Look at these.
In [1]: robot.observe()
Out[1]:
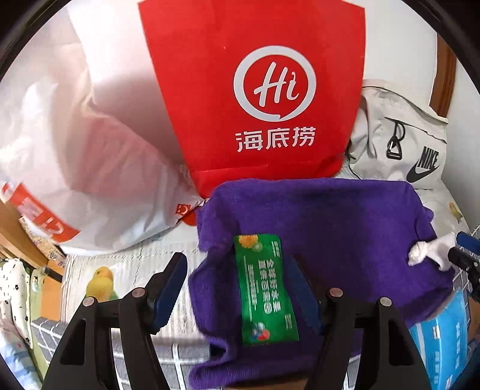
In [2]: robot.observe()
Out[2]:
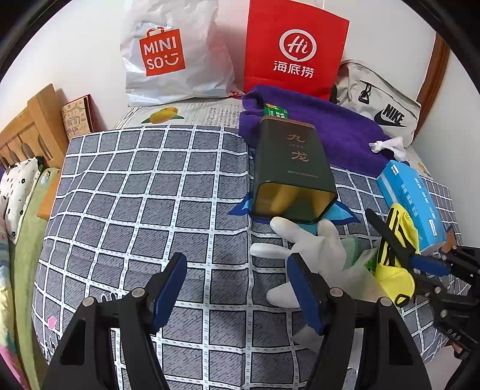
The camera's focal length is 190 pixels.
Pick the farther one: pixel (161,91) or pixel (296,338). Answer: pixel (161,91)
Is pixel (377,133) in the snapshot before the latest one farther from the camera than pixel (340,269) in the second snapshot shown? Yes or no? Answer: Yes
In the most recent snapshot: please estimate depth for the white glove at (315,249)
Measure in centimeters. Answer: 12.9
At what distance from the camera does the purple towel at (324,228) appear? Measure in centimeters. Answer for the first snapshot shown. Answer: 21.9
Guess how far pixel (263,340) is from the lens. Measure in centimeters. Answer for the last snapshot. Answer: 12.5
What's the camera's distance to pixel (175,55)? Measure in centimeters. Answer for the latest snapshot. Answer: 23.5
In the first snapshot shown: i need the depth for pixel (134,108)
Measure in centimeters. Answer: 23.7
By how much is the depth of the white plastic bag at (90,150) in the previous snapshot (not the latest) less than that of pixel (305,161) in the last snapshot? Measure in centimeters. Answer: 5.4
